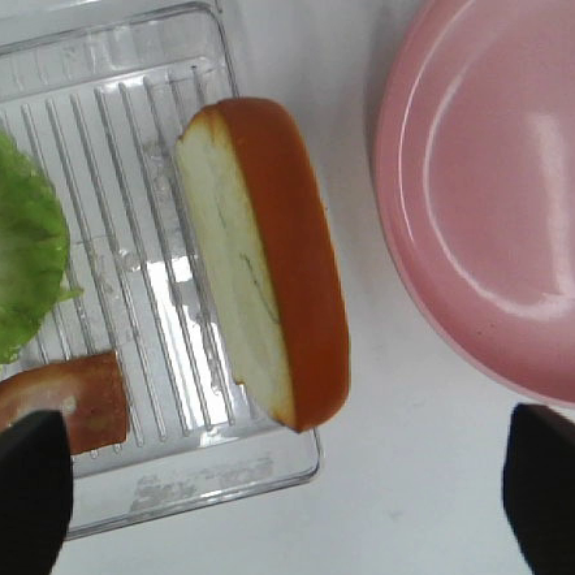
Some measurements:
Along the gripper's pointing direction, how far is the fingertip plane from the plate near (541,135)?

About 18.6cm

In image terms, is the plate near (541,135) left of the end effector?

No

